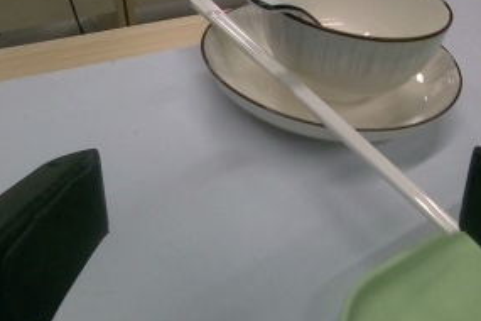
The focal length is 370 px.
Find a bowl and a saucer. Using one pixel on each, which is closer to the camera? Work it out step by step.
Bowl: at (356, 56), depth ~ 19.4 cm
Saucer: at (389, 115), depth ~ 24.7 cm
Comparison: 19.4 < 24.7
Closer: bowl
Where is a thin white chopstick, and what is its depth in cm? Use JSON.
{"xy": [329, 120], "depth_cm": 19.4}
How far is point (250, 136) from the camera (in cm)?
23.4
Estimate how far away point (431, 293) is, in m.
0.158
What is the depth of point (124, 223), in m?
0.180
